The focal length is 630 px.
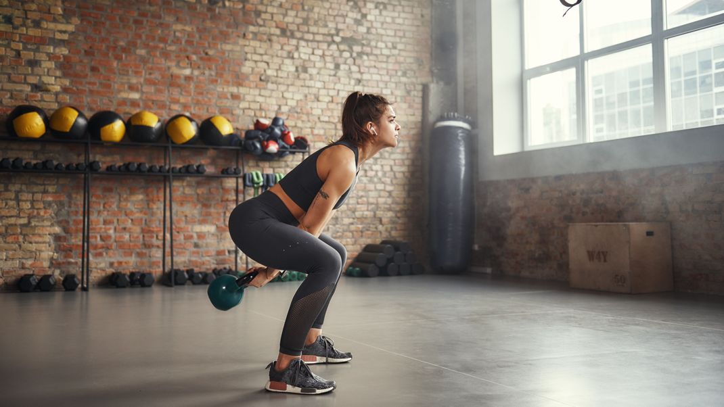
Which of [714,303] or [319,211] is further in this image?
[714,303]

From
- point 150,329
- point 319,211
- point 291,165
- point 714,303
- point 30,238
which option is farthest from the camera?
point 291,165

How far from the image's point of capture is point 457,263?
846 cm

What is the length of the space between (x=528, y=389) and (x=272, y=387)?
1.04 meters

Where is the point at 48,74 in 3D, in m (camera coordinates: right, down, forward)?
(-3.50, -1.44, 7.01)

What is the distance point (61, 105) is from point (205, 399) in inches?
223

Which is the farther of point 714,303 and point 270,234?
point 714,303

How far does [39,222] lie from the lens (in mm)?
6906

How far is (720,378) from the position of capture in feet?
8.86

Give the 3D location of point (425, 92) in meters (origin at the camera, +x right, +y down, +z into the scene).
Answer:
(0.93, -1.62, 9.14)

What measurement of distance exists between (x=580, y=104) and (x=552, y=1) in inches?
63.6

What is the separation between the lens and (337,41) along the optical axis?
8.64m

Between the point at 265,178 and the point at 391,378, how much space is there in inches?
204

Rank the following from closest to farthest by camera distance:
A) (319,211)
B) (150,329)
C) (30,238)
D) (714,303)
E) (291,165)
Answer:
(319,211) → (150,329) → (714,303) → (30,238) → (291,165)

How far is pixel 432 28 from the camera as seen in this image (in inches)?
364

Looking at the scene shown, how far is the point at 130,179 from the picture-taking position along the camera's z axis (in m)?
7.36

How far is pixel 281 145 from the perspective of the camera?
7812 millimetres

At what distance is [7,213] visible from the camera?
6.77 metres

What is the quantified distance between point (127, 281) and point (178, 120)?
1917 millimetres

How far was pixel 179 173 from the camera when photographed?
7.26m

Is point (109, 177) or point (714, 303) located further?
point (109, 177)

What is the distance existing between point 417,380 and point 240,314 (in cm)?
245

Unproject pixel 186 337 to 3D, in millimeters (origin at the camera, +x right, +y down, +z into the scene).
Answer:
(-1073, 821, 3846)
